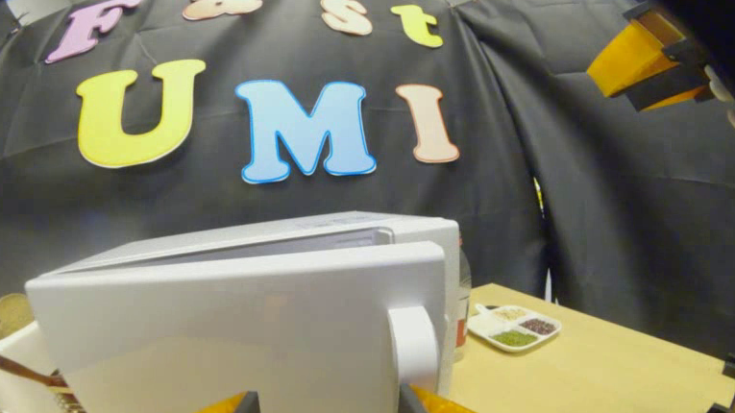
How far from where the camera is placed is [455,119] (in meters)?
0.994

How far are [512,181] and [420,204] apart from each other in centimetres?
38.1

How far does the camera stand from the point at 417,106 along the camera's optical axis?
0.925m

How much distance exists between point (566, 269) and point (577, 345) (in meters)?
0.504

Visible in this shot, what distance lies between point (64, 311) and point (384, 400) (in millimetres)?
257

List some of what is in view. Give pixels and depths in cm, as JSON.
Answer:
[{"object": "microwave door", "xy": [230, 359], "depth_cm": 15.2}, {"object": "white handle", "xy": [415, 351], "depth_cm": 13.9}]

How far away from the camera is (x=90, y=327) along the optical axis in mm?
138

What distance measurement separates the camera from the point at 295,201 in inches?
28.10

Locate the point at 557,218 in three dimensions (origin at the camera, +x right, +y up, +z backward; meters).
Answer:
(0.631, -0.015, -0.878)

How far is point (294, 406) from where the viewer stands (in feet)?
0.522

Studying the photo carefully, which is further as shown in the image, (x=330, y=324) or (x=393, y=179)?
(x=393, y=179)

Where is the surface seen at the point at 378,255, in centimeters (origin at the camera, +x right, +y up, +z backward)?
(0.6, -3.0, -16.4)

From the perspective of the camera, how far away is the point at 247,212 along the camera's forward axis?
65.5 cm

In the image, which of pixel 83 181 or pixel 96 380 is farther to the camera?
pixel 83 181

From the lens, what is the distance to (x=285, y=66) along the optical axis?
76.5 centimetres

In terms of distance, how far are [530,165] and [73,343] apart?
1.233 metres

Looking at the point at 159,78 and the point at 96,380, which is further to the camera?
the point at 159,78

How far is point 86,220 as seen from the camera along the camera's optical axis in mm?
463
